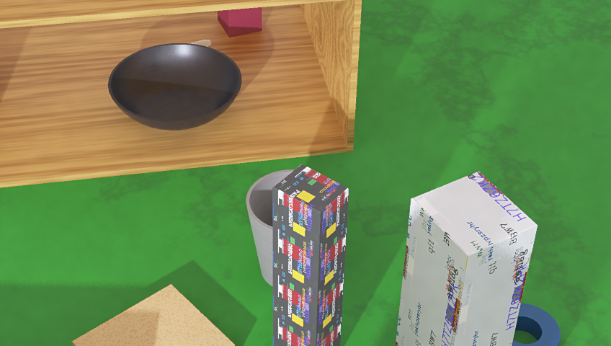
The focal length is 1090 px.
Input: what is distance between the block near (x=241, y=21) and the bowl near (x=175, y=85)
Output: 0.13 m
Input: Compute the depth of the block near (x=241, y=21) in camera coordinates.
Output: 1.31 m
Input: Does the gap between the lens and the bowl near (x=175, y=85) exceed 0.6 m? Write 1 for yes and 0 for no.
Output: 1
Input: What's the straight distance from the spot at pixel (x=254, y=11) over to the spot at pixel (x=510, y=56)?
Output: 0.31 m
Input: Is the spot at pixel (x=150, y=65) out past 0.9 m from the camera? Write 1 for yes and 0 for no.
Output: 1
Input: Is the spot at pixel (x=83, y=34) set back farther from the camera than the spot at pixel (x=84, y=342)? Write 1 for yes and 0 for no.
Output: 1
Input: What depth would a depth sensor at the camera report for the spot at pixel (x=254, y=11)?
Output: 1.31 m
